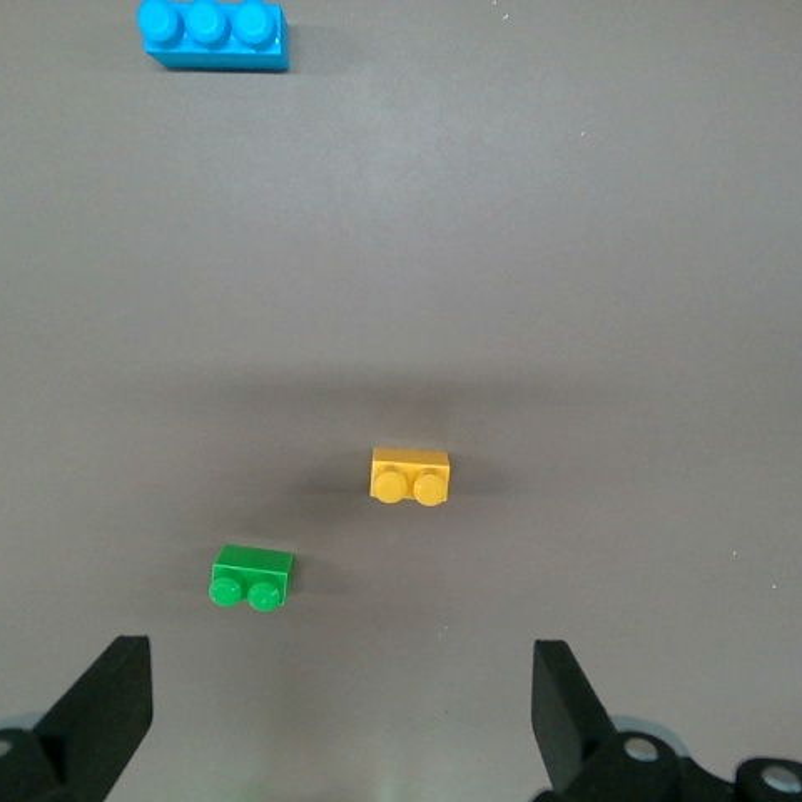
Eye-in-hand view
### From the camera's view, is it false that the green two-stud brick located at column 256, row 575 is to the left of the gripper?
no

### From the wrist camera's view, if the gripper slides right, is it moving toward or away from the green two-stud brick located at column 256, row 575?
away from

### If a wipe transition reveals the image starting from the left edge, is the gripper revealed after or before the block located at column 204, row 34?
after

